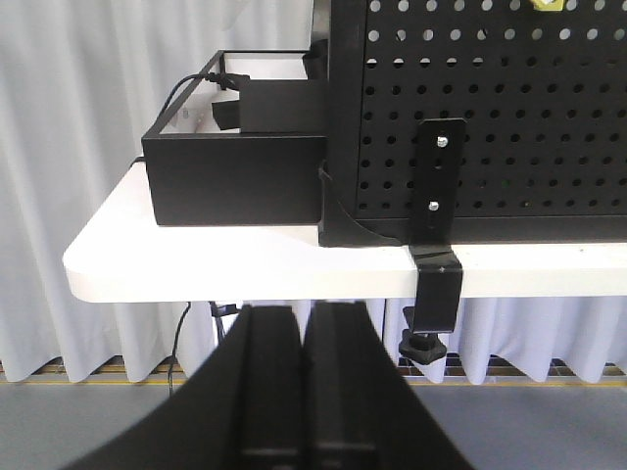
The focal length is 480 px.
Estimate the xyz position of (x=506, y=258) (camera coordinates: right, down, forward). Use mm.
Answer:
(144, 31, 342)

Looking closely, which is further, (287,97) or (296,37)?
(296,37)

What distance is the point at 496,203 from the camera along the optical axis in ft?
1.107

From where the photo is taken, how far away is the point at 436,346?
373 mm

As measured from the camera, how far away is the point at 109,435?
1.195m

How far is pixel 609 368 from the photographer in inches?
54.66

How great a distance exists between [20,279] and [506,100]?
1304 millimetres

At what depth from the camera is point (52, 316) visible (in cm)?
125.8

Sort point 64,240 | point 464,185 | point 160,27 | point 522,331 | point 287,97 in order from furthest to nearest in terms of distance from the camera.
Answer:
point 522,331 > point 64,240 > point 160,27 > point 287,97 > point 464,185

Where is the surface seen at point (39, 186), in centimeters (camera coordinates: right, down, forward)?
(-60.5, -6.3, 112.5)

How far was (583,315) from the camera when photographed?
4.241ft

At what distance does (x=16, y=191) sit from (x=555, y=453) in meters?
1.413

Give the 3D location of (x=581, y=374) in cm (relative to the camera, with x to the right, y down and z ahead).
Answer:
(77.1, 44.4, 134.6)

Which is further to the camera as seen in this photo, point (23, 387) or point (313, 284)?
point (23, 387)

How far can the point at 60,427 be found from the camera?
1245 millimetres

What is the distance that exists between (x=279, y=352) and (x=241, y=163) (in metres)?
0.274

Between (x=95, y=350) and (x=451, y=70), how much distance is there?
1351mm

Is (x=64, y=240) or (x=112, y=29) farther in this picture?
(x=64, y=240)

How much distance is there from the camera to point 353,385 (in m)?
0.080

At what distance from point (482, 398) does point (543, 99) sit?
1221 mm

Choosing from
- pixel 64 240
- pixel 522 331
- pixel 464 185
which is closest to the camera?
pixel 464 185

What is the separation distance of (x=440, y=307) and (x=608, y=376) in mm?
1344

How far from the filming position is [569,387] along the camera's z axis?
1360 mm
